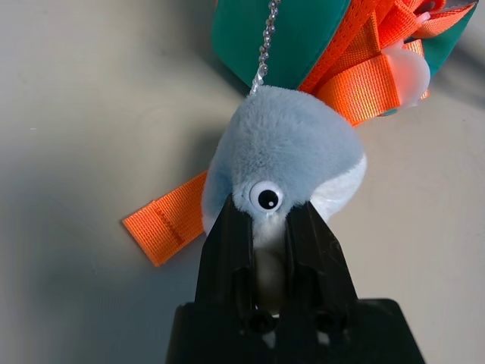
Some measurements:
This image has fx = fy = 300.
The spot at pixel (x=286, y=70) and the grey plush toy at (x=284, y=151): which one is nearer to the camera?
the grey plush toy at (x=284, y=151)
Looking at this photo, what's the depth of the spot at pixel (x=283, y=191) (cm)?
10.0 centimeters
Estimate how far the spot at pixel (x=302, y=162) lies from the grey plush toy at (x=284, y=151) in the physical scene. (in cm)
0.8 centimeters
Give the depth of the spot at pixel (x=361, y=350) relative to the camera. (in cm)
5.6 centimeters
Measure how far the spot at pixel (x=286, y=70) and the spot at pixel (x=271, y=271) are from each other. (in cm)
11.7 centimeters
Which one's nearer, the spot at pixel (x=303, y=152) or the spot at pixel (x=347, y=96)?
the spot at pixel (x=303, y=152)
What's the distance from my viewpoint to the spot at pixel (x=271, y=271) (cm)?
9.1 centimeters
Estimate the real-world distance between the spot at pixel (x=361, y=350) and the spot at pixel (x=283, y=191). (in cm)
5.4 centimeters
